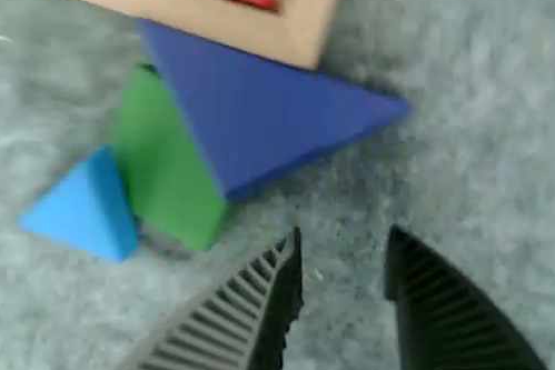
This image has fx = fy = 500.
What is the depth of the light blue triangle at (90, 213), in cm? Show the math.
Physical span ≈ 2.5 cm
Endpoints: (60, 180), (129, 255)
Apparent span = sqrt((129 - 60)^2 + (255 - 180)^2) = 102 px
Depth = focal length * physical span / apparent span = 500 * 2.5 / 102 = 12.3 cm
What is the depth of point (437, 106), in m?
0.114
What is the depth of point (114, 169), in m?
0.116
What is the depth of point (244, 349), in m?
0.084
